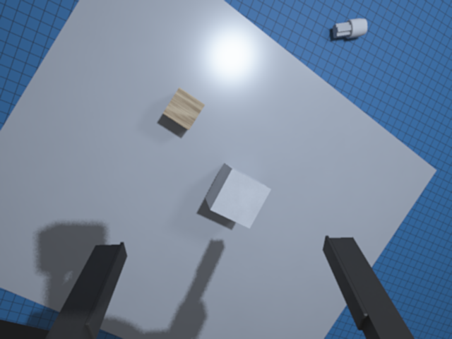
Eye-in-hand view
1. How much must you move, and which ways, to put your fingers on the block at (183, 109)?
The move is 3.4 cm to the left, 2.7 cm up and 14.2 cm forward.
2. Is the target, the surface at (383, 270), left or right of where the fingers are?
Right, I think.
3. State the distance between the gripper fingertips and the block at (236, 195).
approx 11.7 cm
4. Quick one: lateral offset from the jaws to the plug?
That's 13.1 cm to the right.
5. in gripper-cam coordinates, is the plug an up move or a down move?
In the picture, up.
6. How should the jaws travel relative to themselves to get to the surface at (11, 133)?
19.0 cm to the left, 0.7 cm up and 13.8 cm forward to reach the surface at (11, 133).
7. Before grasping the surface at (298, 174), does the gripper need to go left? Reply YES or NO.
NO
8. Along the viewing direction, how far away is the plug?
Approximately 27.9 cm.
